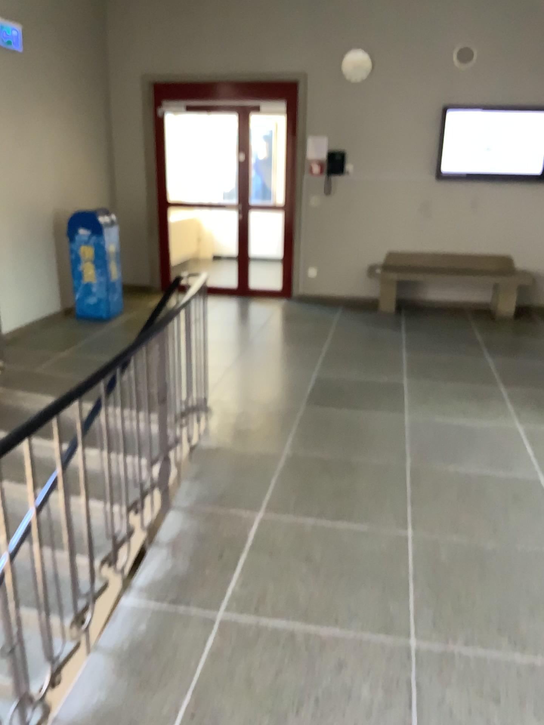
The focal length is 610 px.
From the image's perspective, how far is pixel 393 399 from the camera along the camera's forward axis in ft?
14.0

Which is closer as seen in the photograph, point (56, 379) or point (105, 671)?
point (105, 671)

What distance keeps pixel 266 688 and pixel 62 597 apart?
153 centimetres

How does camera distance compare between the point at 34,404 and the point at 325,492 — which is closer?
the point at 325,492

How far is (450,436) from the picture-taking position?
372 cm

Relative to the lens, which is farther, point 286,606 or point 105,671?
point 286,606

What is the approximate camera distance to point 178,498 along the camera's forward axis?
3002 mm

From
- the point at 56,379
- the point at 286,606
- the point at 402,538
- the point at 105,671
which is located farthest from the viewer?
the point at 56,379

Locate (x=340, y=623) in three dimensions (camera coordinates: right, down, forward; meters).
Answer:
(0.25, 0.97, 2.20)

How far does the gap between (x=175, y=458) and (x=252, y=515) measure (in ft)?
2.79

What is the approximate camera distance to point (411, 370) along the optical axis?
4.76m

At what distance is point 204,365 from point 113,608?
1809mm

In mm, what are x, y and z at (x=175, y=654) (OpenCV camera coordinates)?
(-319, 1003, 2047)

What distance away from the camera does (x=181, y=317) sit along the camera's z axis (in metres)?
3.60

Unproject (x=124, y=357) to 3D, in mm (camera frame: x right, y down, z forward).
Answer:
(-567, 9, 2371)

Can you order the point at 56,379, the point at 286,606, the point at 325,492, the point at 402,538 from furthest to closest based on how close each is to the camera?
1. the point at 56,379
2. the point at 325,492
3. the point at 402,538
4. the point at 286,606

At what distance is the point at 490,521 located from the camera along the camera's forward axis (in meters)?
2.83

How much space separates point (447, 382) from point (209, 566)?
2660mm

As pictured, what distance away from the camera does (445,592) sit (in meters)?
2.37

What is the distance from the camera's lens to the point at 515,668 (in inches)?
79.5

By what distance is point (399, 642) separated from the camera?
2109 mm

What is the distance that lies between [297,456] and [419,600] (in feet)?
4.17

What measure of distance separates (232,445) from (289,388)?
0.95 m
